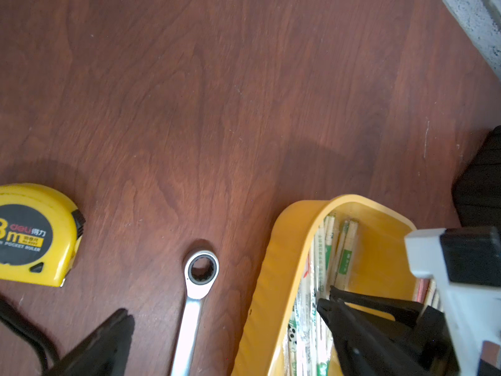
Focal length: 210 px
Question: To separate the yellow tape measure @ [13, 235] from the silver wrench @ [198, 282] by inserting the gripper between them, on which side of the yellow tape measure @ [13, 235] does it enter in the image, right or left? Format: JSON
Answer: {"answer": "right"}

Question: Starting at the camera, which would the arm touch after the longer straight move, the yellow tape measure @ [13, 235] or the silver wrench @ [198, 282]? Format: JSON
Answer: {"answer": "the silver wrench"}

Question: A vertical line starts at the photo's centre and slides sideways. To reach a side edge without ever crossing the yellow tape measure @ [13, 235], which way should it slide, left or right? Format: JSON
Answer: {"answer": "right"}

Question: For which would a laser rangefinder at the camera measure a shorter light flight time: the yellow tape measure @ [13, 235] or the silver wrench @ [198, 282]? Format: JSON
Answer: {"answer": "the yellow tape measure"}

